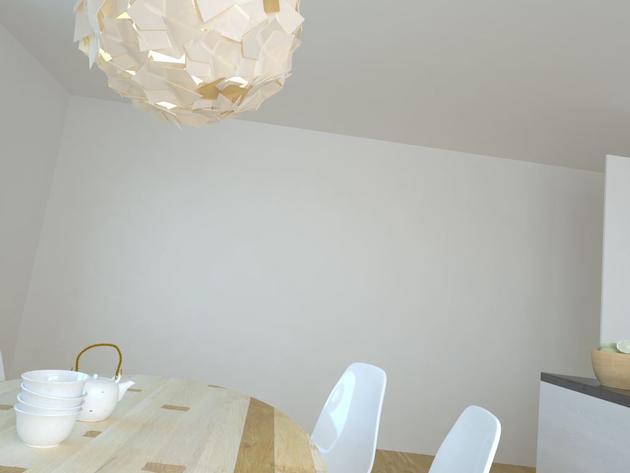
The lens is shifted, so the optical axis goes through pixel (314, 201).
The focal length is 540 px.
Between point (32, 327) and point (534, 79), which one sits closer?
point (534, 79)

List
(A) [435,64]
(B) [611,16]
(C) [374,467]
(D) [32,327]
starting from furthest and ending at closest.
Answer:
1. (D) [32,327]
2. (C) [374,467]
3. (A) [435,64]
4. (B) [611,16]

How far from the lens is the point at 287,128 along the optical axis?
505cm

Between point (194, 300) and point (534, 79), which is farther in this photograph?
point (194, 300)

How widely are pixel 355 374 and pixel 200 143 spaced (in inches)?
122

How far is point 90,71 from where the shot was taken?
432 centimetres

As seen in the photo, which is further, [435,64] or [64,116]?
[64,116]

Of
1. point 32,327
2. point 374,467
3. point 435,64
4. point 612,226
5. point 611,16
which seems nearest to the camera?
point 611,16

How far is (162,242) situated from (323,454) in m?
2.88

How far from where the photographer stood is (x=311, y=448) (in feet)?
5.13

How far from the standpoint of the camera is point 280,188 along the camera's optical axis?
4946mm

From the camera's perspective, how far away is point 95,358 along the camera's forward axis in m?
4.57

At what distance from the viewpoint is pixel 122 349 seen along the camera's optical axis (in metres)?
4.60

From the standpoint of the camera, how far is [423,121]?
4.45 m

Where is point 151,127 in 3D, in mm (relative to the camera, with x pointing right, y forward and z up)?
(-1486, 4953, 675)

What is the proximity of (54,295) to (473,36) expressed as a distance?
3890mm

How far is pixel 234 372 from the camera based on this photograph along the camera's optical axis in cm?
464

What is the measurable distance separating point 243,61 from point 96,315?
387 cm

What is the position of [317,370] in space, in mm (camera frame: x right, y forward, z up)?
(24, 4695, -1450)

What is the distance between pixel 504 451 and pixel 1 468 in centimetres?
454

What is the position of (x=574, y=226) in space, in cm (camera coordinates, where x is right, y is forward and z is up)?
(243, 510, -23)

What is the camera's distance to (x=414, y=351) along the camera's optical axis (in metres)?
4.79

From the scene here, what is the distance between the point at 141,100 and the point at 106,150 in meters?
3.67
